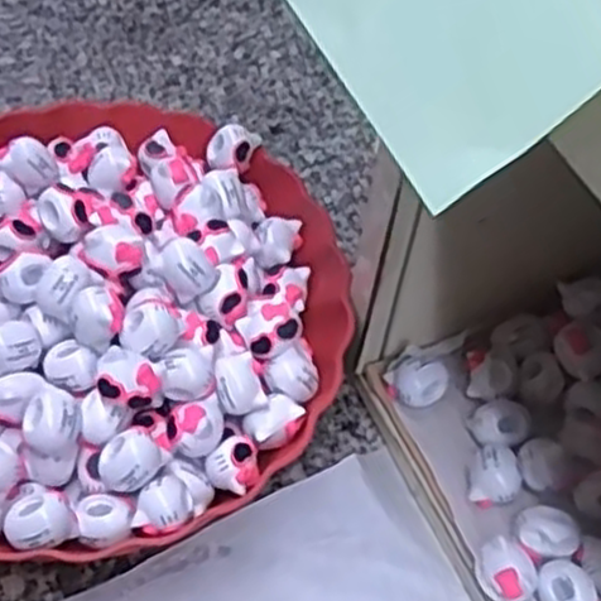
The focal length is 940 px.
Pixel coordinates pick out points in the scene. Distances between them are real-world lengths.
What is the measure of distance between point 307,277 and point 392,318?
0.062m

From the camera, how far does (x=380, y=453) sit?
44.0 cm

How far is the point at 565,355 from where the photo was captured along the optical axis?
16.93 inches

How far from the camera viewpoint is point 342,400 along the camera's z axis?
453 mm

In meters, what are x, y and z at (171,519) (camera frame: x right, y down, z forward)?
(-0.050, 0.085, 0.355)

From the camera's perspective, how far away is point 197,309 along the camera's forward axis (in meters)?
0.415

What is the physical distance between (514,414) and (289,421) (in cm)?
10.1

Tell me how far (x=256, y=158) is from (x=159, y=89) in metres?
0.140

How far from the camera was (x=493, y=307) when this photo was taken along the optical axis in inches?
17.53

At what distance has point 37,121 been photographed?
49.1cm

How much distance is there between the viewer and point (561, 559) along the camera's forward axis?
1.237 feet

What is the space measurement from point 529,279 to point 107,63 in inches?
12.57

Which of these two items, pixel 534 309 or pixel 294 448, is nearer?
pixel 294 448

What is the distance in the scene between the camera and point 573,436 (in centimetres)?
42.0

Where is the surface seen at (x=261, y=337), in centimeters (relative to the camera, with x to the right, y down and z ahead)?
(-1.7, 1.6, 40.8)

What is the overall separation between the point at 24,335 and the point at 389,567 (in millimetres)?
184

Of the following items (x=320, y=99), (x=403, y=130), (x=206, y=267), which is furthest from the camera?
(x=320, y=99)

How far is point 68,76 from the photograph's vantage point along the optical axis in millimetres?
600

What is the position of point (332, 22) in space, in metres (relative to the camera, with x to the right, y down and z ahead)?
(0.008, -0.070, 0.245)

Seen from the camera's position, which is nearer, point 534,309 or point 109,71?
point 534,309

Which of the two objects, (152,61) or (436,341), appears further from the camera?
(152,61)

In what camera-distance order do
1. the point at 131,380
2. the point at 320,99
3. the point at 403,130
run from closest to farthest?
1. the point at 403,130
2. the point at 131,380
3. the point at 320,99

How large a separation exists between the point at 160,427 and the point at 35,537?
0.069m
